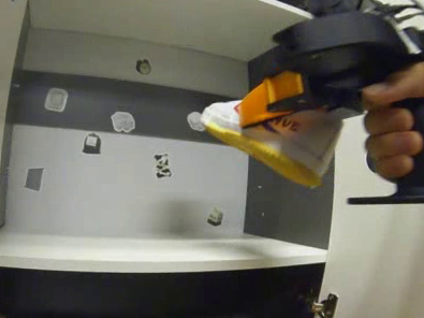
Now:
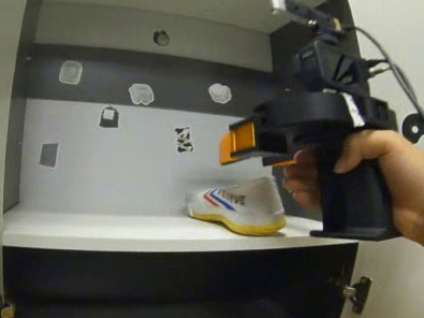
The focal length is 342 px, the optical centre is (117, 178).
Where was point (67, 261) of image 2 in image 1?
[50, 279]
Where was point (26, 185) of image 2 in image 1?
[12, 208]
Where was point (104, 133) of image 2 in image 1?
[87, 159]
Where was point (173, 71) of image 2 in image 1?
[154, 99]
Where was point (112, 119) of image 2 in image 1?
[94, 146]
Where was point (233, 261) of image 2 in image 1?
[209, 281]
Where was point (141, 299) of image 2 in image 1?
[121, 315]
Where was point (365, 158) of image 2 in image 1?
moved
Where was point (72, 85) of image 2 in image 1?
[57, 112]
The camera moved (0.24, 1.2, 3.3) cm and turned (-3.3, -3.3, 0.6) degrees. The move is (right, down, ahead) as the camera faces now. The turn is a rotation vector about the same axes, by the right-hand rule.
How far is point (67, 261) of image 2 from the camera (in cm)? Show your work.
In image 1: (50, 279)
Lens distortion: too large to triangulate
Depth by eye ≈ 55.8 cm
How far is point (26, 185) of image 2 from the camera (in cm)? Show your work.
In image 1: (12, 208)
Lens distortion: too large to triangulate
Depth by eye ≈ 59.2 cm
